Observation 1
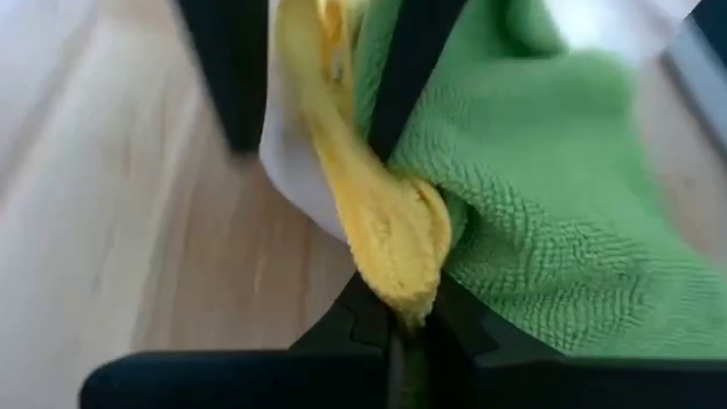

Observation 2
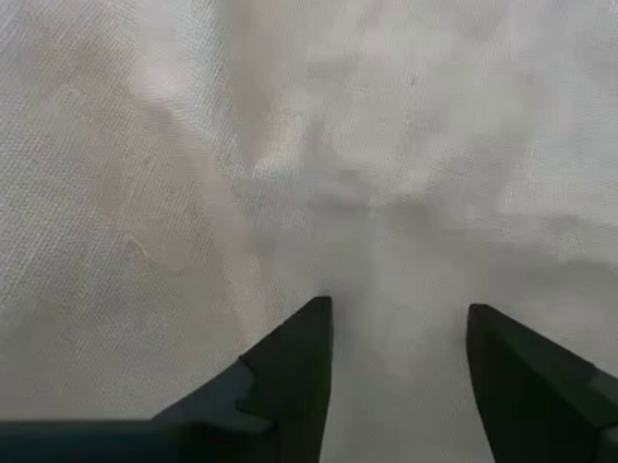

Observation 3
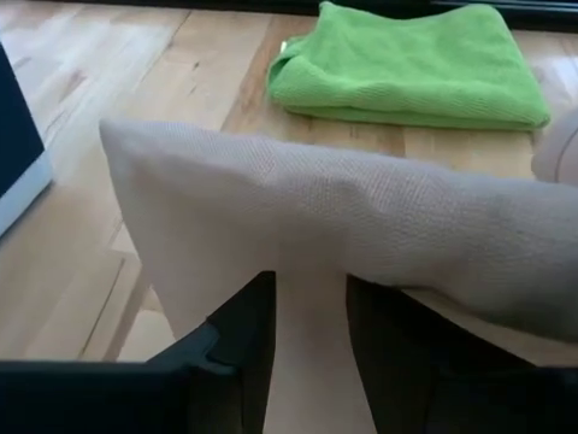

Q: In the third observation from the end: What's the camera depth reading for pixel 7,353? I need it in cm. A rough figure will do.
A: 10 centimeters
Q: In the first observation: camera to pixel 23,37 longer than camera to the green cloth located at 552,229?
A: yes
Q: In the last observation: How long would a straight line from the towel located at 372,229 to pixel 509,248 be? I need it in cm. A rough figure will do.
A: 3 centimeters
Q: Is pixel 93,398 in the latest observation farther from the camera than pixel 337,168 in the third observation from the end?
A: no
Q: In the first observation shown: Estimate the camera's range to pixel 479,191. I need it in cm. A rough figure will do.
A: 10 centimeters
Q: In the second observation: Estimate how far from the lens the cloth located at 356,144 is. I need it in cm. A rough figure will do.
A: 12 centimeters
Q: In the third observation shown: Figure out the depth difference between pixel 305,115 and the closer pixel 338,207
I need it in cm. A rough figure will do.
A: 21 centimeters
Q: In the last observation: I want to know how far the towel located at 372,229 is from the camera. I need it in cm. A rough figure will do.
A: 9 centimeters
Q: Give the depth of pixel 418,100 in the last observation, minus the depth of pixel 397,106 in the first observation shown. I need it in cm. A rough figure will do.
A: 19 centimeters
